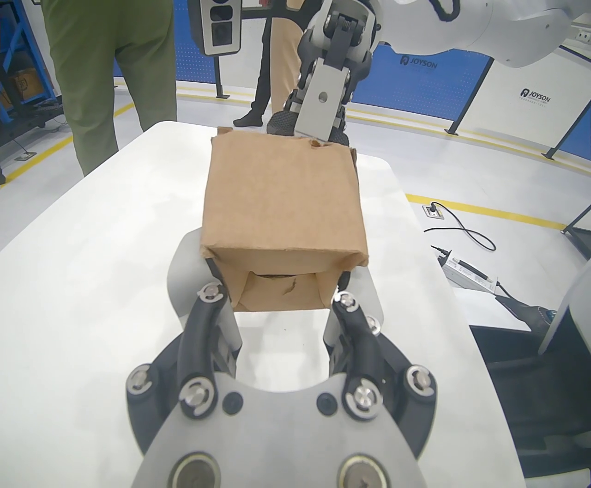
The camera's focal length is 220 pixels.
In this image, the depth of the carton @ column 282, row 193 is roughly 10.1 centimetres.
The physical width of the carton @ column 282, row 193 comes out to 7.3 centimetres.
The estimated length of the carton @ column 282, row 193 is 10.8 centimetres.
